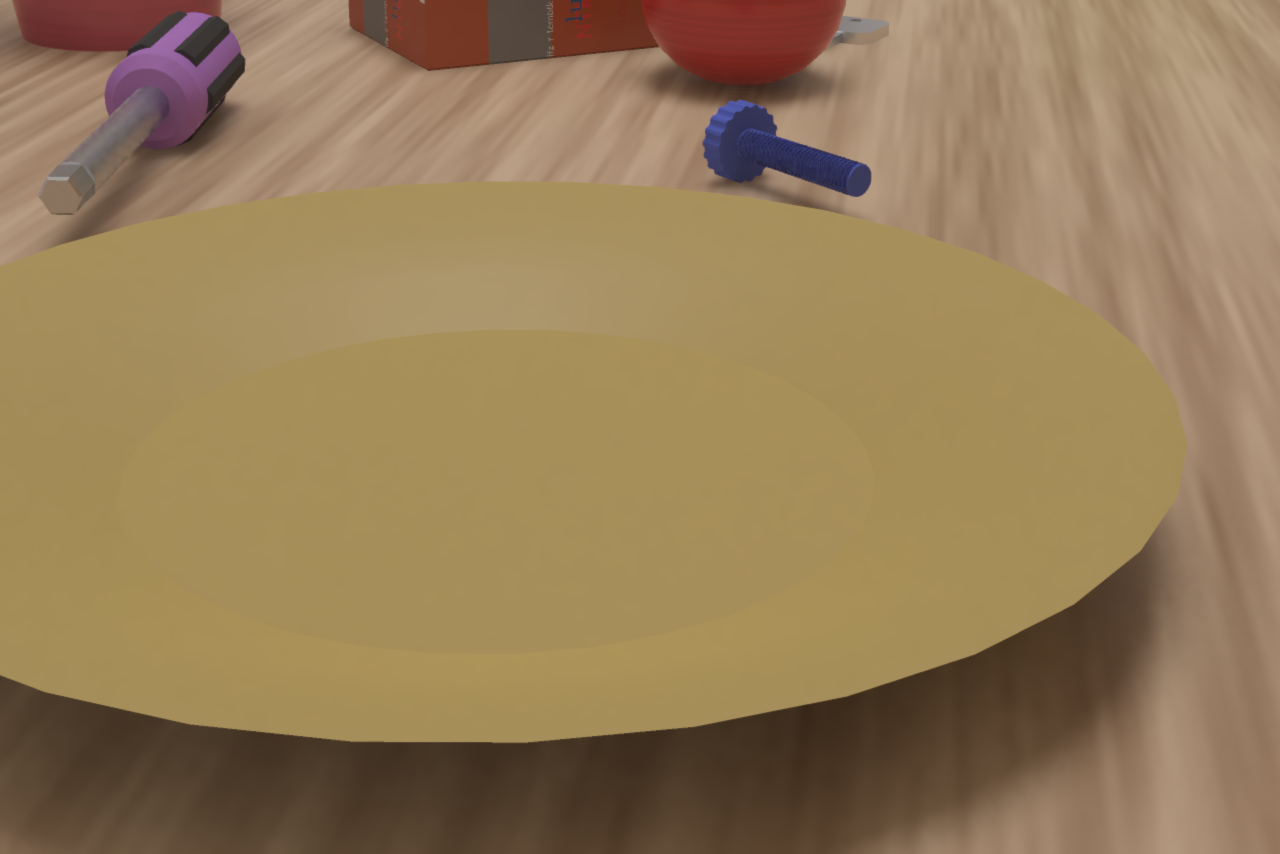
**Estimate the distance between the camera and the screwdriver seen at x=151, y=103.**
Looks like 449 millimeters.

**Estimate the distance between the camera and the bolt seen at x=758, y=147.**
Looks like 439 millimeters.

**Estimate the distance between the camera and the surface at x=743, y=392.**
Looks like 319 millimeters.

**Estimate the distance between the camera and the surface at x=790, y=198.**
Looks like 439 millimeters.

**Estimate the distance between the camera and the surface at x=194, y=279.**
Looks like 341 millimeters.

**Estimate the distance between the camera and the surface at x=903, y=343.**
Looks like 322 millimeters.

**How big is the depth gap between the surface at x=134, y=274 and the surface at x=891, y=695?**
The surface at x=134, y=274 sits 99 millimeters further back.

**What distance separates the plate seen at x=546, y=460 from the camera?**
I'd say 293 millimeters.

